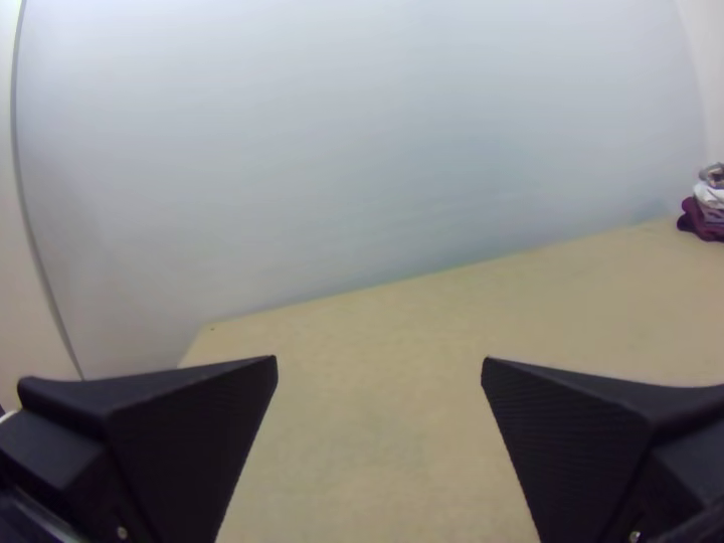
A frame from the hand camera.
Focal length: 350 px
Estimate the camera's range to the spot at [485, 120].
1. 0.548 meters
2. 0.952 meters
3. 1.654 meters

1

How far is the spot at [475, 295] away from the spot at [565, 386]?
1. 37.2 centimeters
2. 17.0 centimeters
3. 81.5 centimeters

1

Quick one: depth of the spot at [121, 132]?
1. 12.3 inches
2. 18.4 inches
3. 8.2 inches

2

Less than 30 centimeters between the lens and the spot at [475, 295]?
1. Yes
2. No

2

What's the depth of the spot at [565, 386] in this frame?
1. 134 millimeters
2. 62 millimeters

2

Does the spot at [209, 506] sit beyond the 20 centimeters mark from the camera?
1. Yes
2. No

2

